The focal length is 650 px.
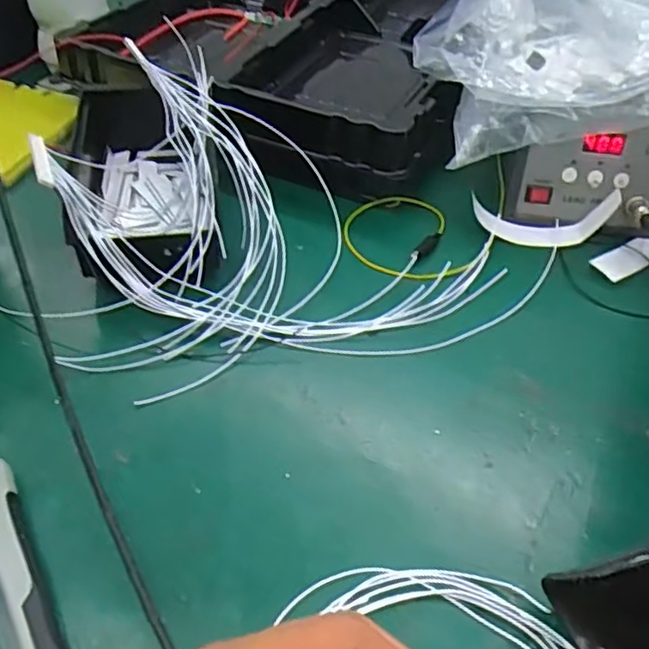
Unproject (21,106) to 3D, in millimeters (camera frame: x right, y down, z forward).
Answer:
(-289, -209, 617)

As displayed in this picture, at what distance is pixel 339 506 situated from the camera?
355 mm

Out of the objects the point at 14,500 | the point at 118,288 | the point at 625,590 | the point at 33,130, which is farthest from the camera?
the point at 33,130

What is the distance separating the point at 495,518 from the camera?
0.352 m

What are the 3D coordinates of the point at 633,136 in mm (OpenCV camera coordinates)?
(235, -143, 492)

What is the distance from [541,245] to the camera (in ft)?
1.664

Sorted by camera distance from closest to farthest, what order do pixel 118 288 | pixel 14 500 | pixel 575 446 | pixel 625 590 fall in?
pixel 625 590 < pixel 14 500 < pixel 575 446 < pixel 118 288

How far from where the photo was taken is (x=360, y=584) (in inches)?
12.65

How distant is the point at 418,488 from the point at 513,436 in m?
0.071

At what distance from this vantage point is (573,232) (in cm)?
50.8

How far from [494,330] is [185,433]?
0.225m

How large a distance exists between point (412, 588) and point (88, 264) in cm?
28.9

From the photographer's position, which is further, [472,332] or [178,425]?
[472,332]

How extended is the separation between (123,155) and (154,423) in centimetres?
27.1

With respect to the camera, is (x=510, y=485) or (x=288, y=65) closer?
(x=510, y=485)

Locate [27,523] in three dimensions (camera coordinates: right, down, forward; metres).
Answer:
(-0.152, 0.102, 0.332)

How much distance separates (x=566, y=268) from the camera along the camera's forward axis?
49.0cm

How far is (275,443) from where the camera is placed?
38.4 centimetres

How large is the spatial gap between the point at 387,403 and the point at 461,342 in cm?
8.3

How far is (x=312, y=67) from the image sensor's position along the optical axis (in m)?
0.685

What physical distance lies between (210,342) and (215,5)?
0.497 meters

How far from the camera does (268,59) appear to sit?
590mm

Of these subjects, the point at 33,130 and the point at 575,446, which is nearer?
the point at 575,446
